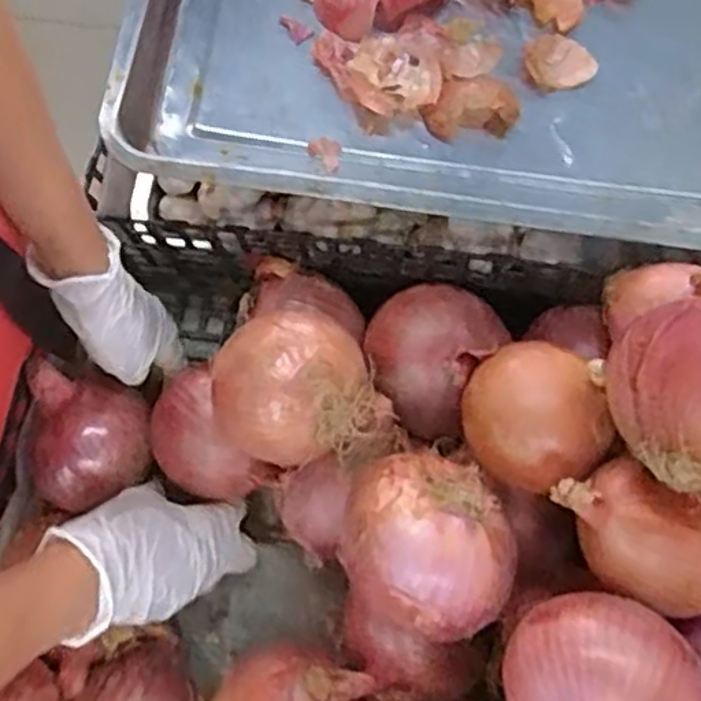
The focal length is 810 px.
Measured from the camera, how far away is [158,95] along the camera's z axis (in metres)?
0.56

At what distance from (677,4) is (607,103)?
0.10m

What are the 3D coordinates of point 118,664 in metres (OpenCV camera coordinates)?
(-0.149, 0.191, 0.554)

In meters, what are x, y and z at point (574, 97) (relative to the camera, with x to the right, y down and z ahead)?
(0.158, -0.181, 0.567)

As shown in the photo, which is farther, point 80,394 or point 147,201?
point 147,201

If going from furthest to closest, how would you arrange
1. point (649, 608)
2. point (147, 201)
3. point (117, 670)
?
point (147, 201) → point (117, 670) → point (649, 608)

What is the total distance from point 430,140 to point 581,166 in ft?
0.34

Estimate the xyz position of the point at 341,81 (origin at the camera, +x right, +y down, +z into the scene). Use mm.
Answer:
(-6, -192, 553)

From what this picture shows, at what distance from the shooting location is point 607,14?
0.58m

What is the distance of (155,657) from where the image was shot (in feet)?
1.85

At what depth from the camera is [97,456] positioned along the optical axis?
0.57 meters

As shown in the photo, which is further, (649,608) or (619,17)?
(619,17)

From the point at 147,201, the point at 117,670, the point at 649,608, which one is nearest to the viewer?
the point at 649,608

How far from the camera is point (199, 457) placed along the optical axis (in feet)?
1.81

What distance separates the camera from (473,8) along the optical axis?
58.3cm

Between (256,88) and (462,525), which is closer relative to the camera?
(462,525)

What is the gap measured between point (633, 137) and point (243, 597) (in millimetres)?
422

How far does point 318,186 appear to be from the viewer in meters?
0.50

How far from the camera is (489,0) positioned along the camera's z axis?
1.906 ft

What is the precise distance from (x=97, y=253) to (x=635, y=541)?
334mm

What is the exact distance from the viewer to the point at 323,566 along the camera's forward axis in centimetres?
61.9

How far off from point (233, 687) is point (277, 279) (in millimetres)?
250

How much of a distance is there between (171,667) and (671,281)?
0.39 meters
